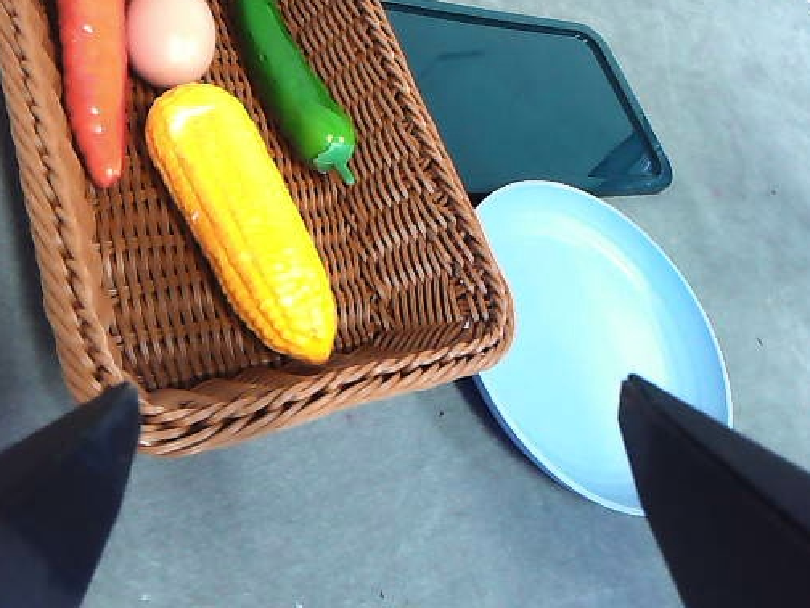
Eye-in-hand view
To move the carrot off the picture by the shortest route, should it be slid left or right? left
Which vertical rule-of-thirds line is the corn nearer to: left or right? left
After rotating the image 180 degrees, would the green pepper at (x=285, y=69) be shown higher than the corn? no
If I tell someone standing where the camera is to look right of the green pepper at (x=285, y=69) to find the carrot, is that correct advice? no
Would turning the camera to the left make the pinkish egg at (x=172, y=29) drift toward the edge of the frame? no
